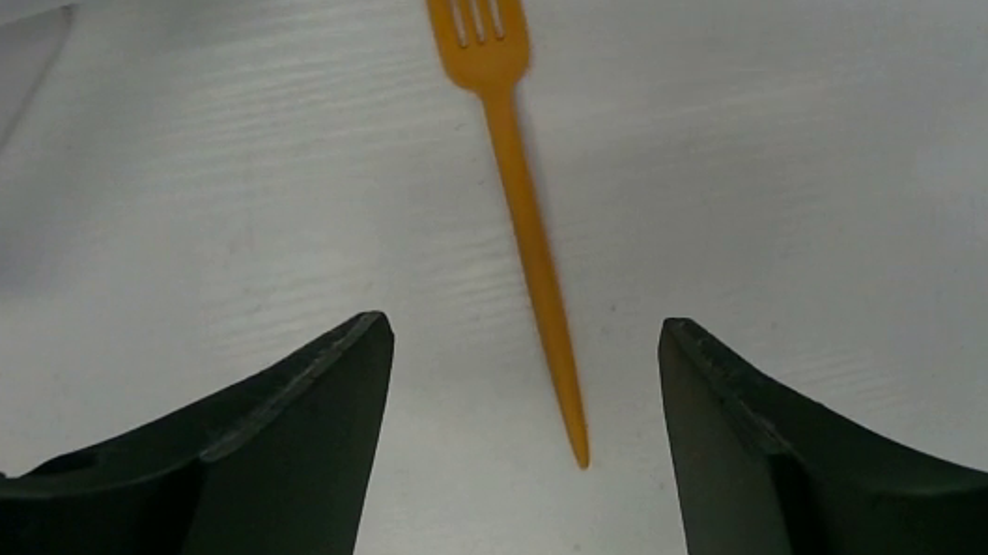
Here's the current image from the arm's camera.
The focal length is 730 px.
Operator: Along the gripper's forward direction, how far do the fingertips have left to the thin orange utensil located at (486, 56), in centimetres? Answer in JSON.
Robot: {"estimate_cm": 7.4}
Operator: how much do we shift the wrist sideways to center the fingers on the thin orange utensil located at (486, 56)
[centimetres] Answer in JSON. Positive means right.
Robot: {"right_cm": -1.1}
